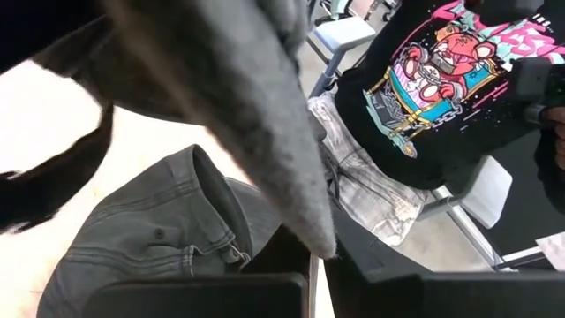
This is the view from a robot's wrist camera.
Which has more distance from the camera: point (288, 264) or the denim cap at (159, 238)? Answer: The denim cap at (159, 238).
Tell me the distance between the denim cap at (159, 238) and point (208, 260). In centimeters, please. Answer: 4.6 cm.
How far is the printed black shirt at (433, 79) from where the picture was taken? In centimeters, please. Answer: 59.0 cm.
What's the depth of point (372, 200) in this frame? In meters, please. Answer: 0.723 m.
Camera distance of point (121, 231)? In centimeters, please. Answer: 22.7 cm.
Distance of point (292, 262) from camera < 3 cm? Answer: No.
